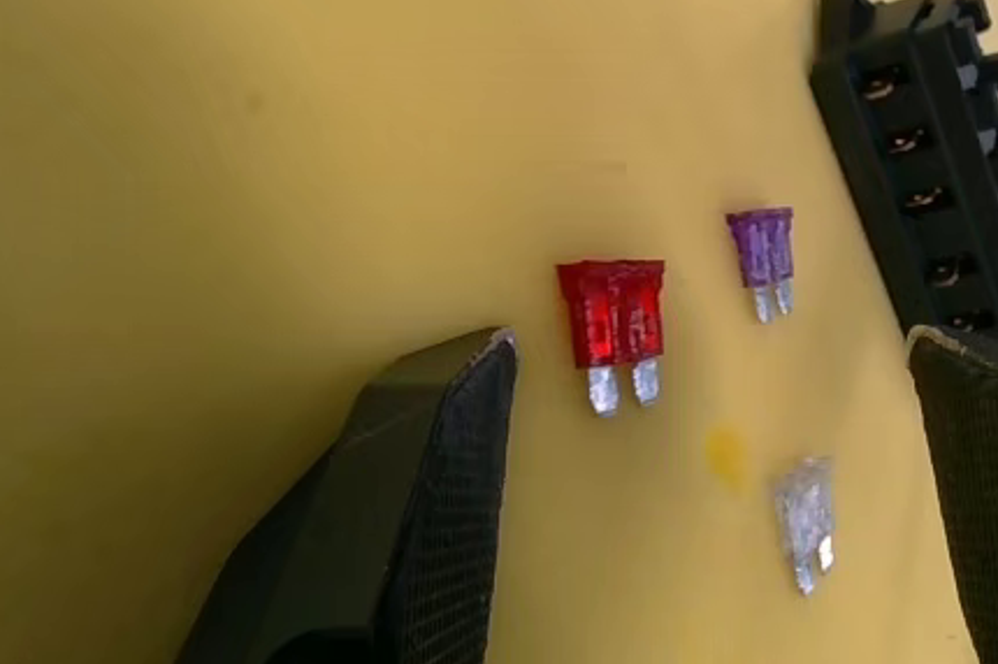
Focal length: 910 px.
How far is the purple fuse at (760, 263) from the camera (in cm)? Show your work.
True size ≈ 1.8 cm
Edges: (759, 210), (763, 321)
Size in the image = sqrt((763 - 759)^2 + (321 - 210)^2) = 111 px
Depth = focal length * true size / size in the image = 910 * 1.8 / 111 = 14.8 cm
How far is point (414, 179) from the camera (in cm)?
9.1
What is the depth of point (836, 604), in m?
0.151
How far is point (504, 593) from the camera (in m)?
0.088
